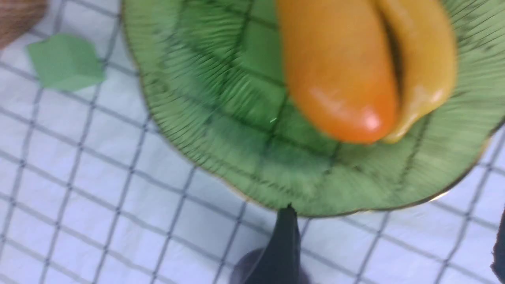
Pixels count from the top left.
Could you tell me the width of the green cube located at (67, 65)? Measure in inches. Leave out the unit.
1.8

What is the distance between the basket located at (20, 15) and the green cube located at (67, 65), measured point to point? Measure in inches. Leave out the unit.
2.8

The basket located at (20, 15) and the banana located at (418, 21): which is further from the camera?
basket

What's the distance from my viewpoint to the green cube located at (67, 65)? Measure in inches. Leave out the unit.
10.0

